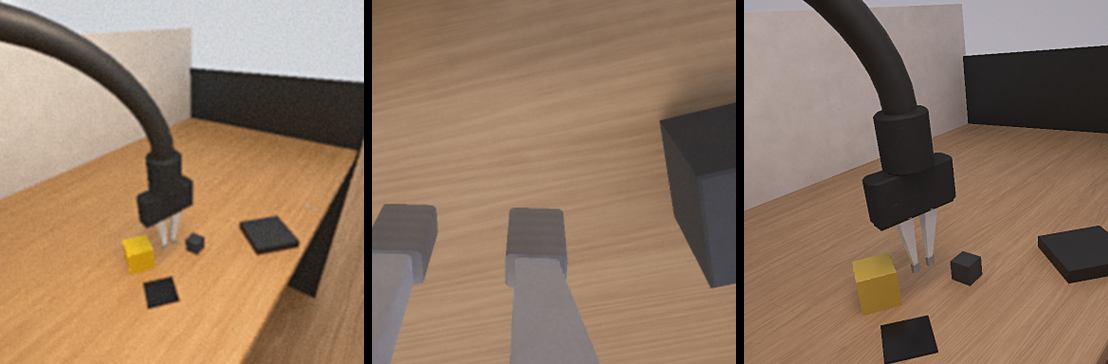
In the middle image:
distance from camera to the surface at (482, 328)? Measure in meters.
0.173m
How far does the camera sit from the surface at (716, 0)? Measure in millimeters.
121mm
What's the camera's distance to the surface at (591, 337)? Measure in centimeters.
17.8cm
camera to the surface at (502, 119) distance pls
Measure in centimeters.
13.3cm
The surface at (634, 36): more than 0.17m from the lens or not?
no
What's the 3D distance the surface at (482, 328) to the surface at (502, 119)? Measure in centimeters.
8.0cm
